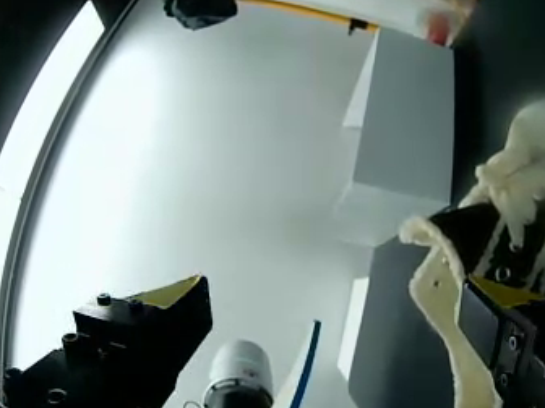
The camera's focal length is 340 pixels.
The surface at (x=527, y=243) lies at roughly 0.15 m from the camera.
As for the surface at (x=476, y=407) and the surface at (x=385, y=154), the farther away is the surface at (x=385, y=154).
As far as I can tell, the surface at (x=326, y=394) is 1.51 m from the camera.
Between the surface at (x=60, y=305) and the surface at (x=104, y=15), the nearer to the camera turns out to be the surface at (x=60, y=305).
Measured from the camera, the surface at (x=198, y=267) is 1.66 m away.
Going straight from the surface at (x=104, y=15) to the surface at (x=385, y=154) covers 2.37 m.
